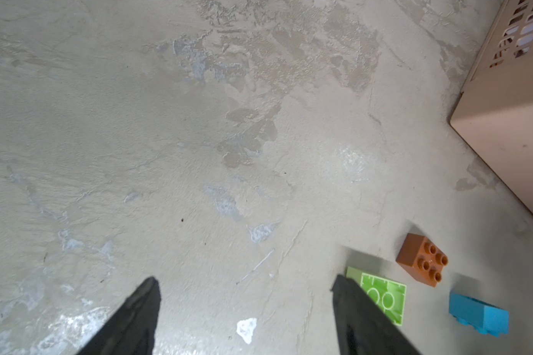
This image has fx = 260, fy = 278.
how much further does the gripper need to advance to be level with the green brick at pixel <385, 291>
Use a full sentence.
Depth-wise, along the approach, the green brick at pixel <385, 291> lies in front of the fingers by 7.9 centimeters.
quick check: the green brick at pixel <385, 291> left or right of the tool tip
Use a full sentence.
Relative to the end effector, the green brick at pixel <385, 291> falls on the right.
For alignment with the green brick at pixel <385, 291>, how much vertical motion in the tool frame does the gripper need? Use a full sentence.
To bring the jaws onto the green brick at pixel <385, 291> vertically in the wrist view, the gripper should travel 11.3 centimeters down.
